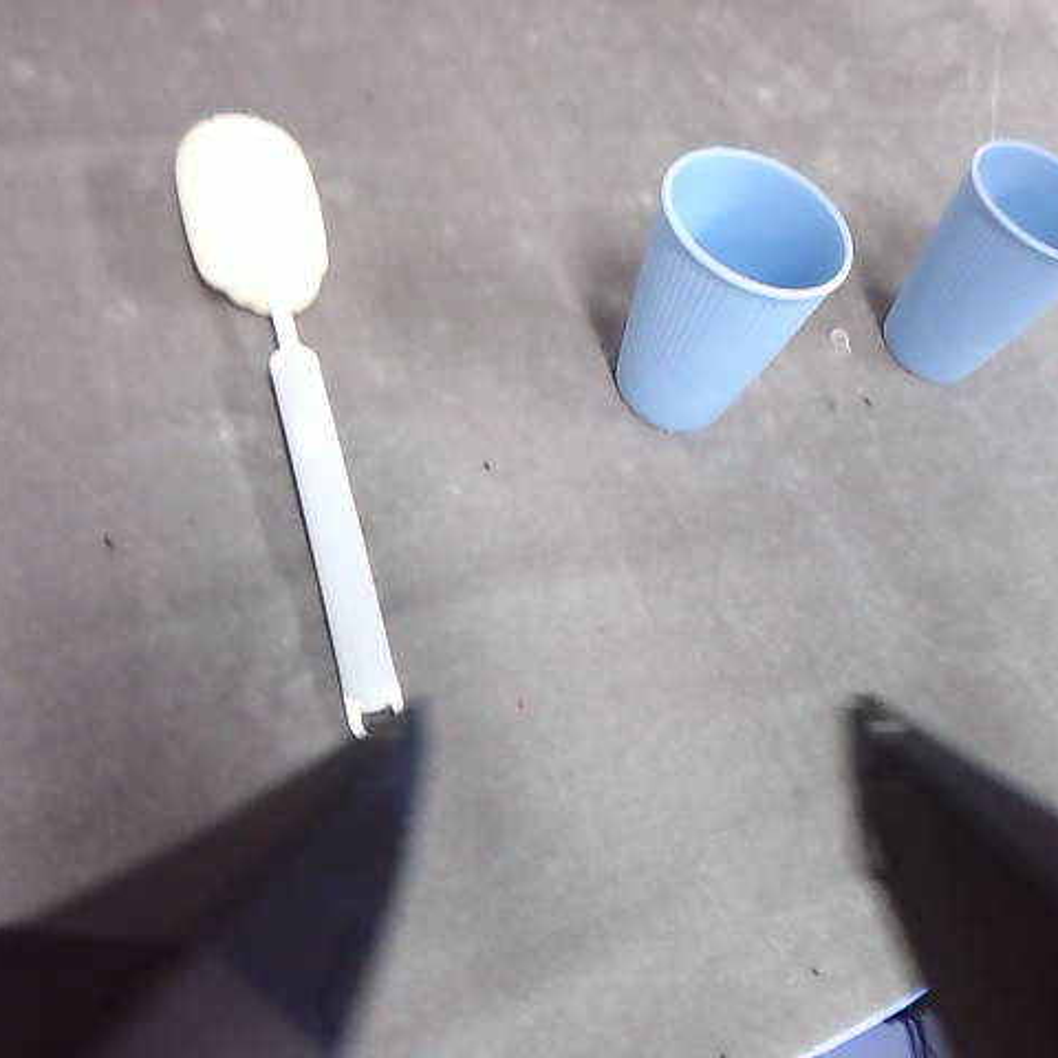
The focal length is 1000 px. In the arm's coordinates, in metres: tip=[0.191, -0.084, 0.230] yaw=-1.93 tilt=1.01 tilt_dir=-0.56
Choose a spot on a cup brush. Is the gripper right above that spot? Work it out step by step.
Cup brush: pixel (322, 497)
Where the gripper would land: (419, 1028)
Offset right in the picture ≈ -0.061 m
Offset up in the picture ≈ 0.173 m
Picture right, in the arm's axes = (cos(yaw), sin(yaw)) = (cos(-1.93), sin(-1.93)) = (-0.352, -0.936)
Picture up, in the arm's axes = (-sin(yaw), cos(yaw)) = (0.936, -0.352)
Move = offset right × picture right + offset up × picture up = -0.061 × (-0.352, -0.936) + 0.173 × (0.936, -0.352) = (0.183, -0.004) m
Goal = tip + move = (0.191, -0.084) + (0.183, -0.004) = (0.374, -0.088) m
Length of the move = √(0.183² + (-0.004)²) = 0.183 m
Lined up (within 0.02 m)? 0.183 ≥ 0.02, so no
